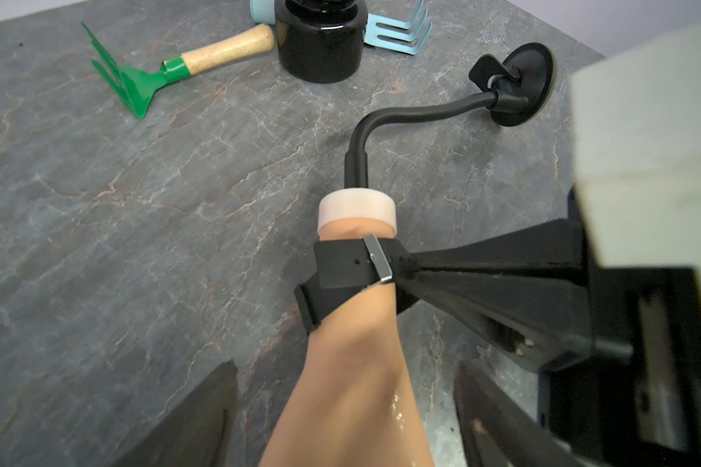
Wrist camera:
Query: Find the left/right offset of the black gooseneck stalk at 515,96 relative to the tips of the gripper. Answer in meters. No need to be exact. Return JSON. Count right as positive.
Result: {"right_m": 0.16}
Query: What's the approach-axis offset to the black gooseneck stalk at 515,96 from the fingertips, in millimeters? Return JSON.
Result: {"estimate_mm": 203}
